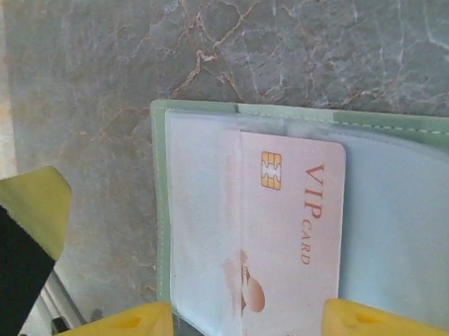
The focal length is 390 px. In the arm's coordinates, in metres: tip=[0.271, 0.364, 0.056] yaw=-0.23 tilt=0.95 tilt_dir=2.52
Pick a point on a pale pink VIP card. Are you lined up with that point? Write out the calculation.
Pale pink VIP card: at (294, 235)
Spot straight below the gripper: (330, 284)
Gap right in the image: about -0.013 m
Gap up in the image: about 0.012 m
Image right, in the arm's axes = (cos(yaw), sin(yaw)) = (cos(-0.23), sin(-0.23)) = (0.974, -0.228)
Image up, in the arm's axes = (-sin(yaw), cos(yaw)) = (0.228, 0.974)
Move = gap right * image right + gap up * image up = -0.013 * (0.974, -0.228) + 0.012 * (0.228, 0.974) = (-0.010, 0.015) m
Target = tip + move = (0.271, 0.364) + (-0.010, 0.015) = (0.261, 0.379) m
Length of the move = sqrt((-0.010)^2 + 0.015^2) = 0.018 m
Lined up (within 0.02 m)? 0.018 < 0.02, so yes
